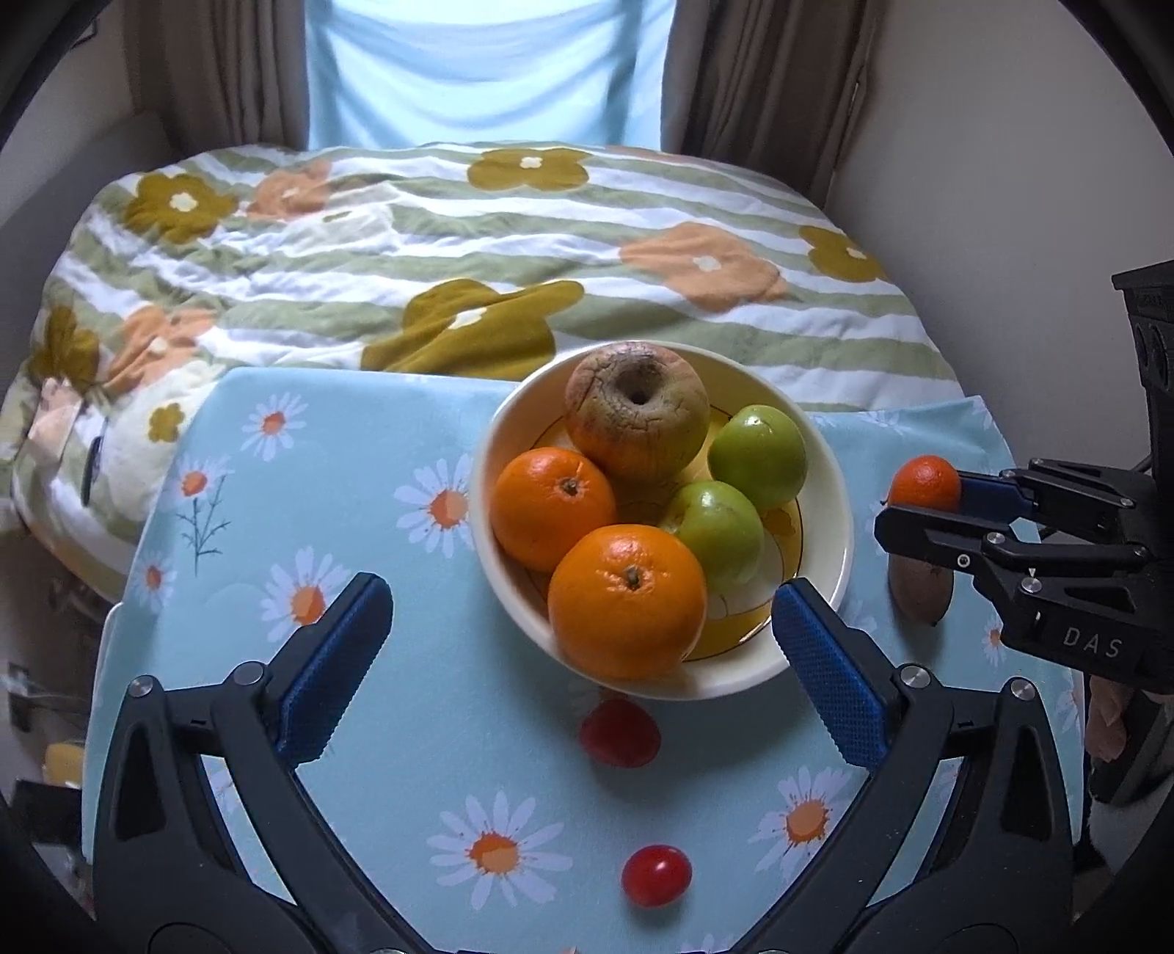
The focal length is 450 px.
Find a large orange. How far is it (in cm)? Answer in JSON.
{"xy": [625, 601], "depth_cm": 14.4}
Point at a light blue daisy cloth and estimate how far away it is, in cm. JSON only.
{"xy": [458, 783], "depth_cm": 15.7}
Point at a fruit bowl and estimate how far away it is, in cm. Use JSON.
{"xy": [735, 654], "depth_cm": 19.0}
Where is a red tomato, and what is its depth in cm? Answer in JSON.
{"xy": [621, 737], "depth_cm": 15.9}
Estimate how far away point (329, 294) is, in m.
0.60
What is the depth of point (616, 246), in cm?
71.7
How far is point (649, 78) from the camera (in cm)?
101.7
